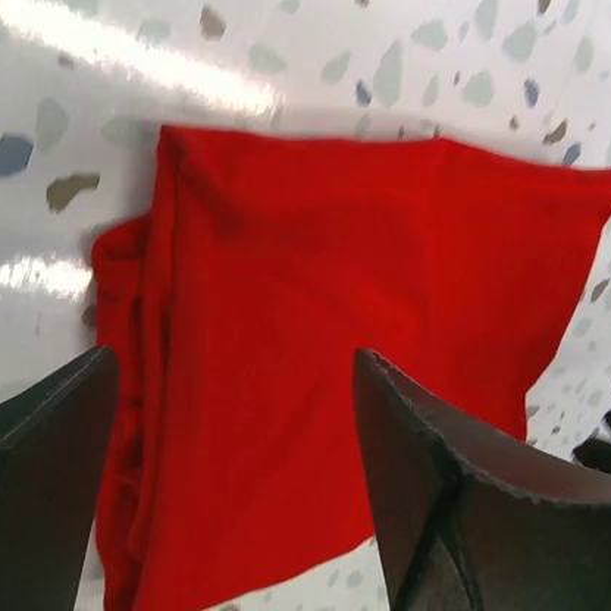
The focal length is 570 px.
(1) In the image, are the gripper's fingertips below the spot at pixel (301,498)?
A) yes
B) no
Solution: B) no
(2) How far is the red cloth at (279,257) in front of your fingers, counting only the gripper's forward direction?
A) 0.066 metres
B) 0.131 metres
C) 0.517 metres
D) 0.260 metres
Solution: A) 0.066 metres
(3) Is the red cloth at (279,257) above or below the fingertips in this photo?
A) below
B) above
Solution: B) above
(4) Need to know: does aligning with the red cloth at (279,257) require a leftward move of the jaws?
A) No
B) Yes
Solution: A) No
